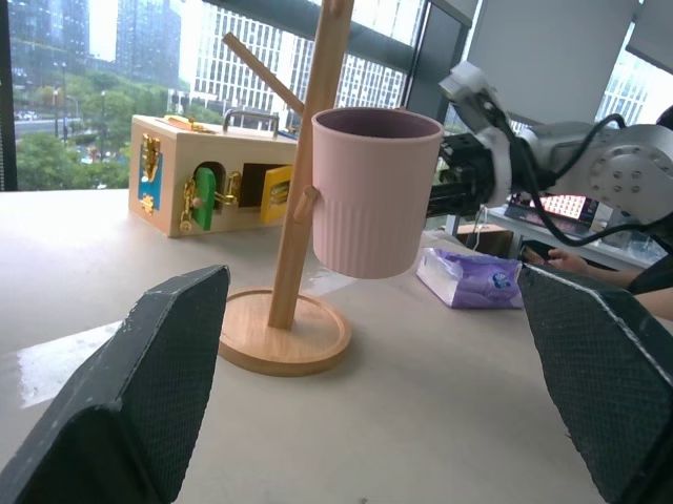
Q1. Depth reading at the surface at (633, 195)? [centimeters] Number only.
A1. 35.8

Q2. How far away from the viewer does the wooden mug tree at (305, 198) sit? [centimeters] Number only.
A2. 28.0

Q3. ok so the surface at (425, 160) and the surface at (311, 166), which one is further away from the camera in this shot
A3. surface at (311, 166)

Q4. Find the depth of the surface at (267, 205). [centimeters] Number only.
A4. 57.0

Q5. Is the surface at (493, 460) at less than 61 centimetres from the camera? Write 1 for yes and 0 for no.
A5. 1

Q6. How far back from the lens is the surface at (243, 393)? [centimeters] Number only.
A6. 28.5

